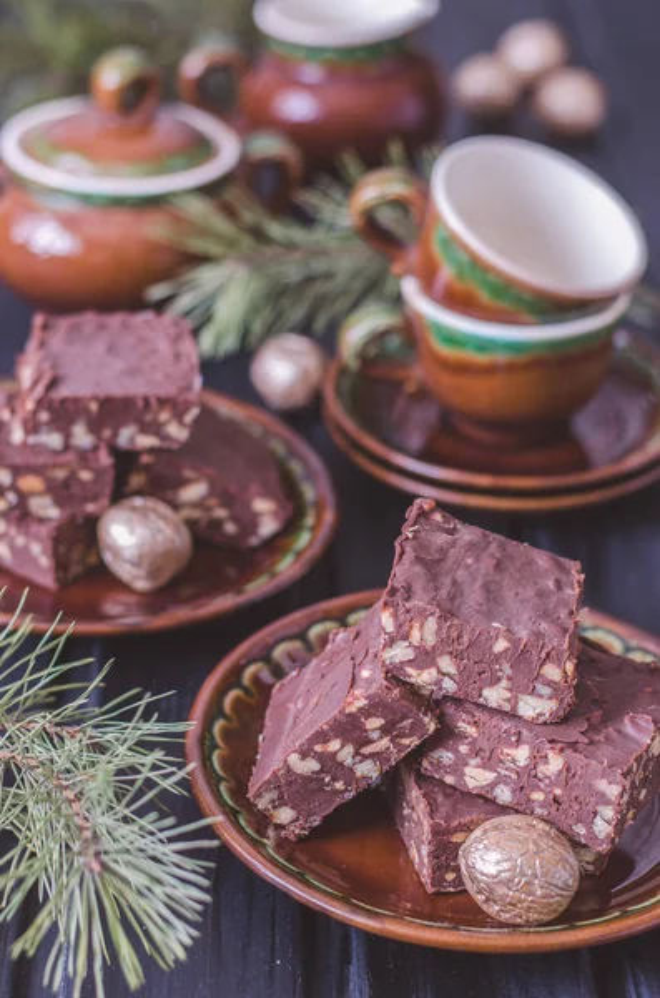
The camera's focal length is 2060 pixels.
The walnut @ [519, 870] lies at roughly 56.8 centimetres from the camera.
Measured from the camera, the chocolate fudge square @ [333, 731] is 58.6 centimetres away.
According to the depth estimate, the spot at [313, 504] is 73.9 centimetres from the camera.
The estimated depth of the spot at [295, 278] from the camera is 87.5 centimetres.
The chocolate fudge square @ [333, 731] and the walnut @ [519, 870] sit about 6.5 centimetres from each other.
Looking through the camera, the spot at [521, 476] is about 76.4 centimetres away.
